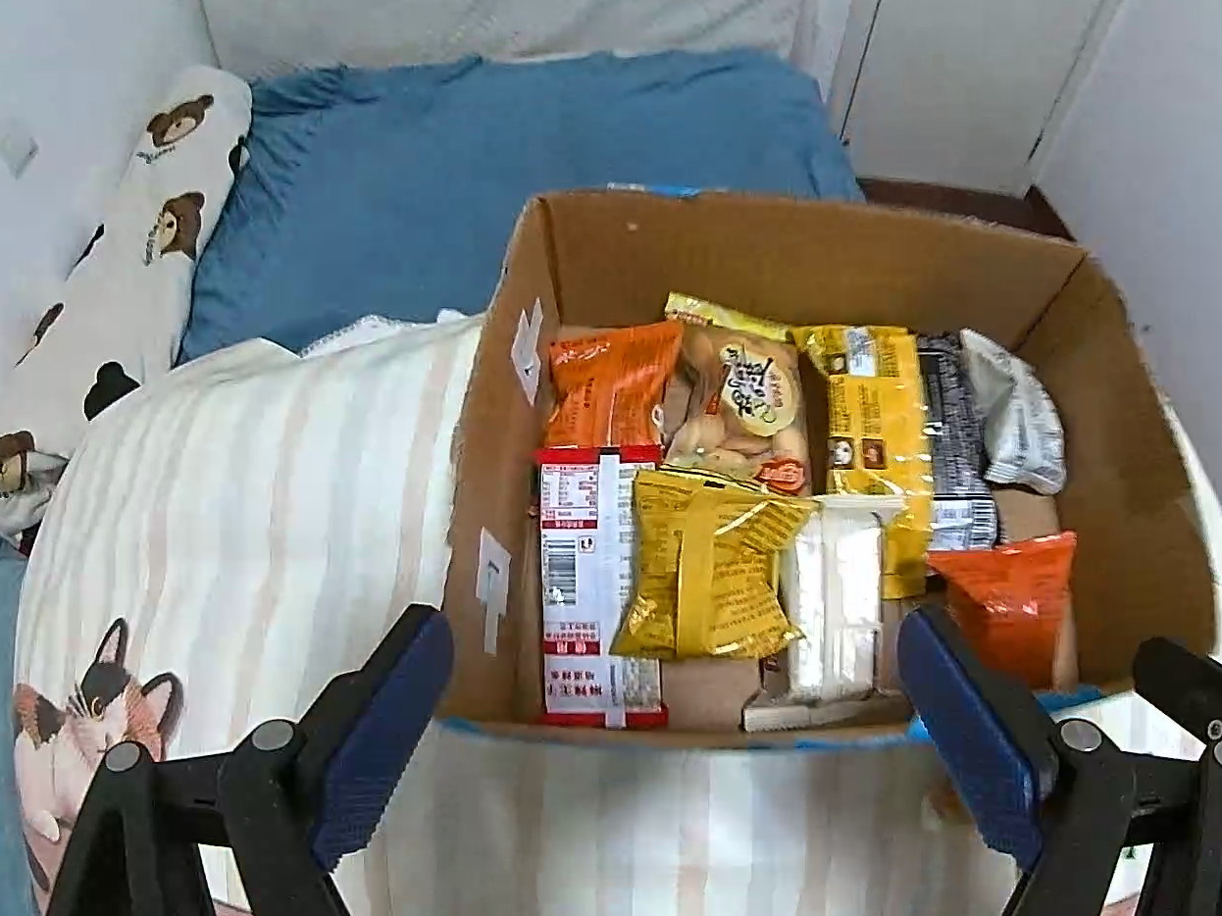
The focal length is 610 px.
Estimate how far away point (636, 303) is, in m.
0.338
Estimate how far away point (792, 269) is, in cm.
31.4
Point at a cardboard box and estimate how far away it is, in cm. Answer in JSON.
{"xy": [589, 258], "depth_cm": 31.0}
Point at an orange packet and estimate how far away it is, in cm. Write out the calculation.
Pixel: (611, 378)
Endpoints: (553, 383), (666, 383)
Apparent span = 666 - 553 = 113 px
Real span ≈ 6.2 cm
Depth = focal length × real span / apparent span = 610 × 6.2 / 113 = 33.5 cm
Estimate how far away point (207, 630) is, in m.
0.257
